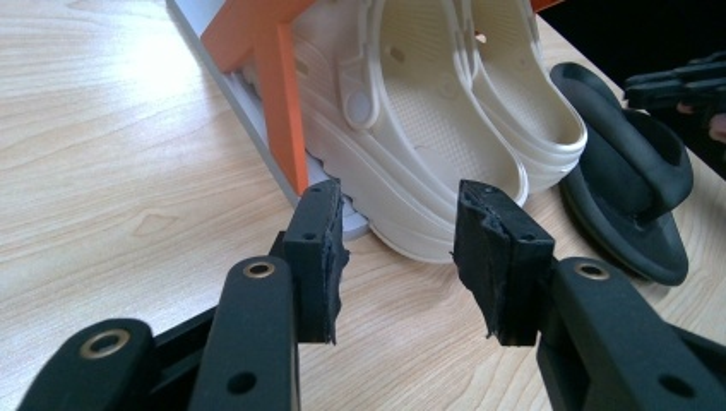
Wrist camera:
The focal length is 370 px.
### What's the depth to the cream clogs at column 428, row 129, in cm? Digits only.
24

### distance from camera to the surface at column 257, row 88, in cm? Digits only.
24

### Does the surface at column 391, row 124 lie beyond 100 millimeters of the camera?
Yep

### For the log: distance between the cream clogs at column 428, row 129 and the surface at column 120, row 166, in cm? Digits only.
18

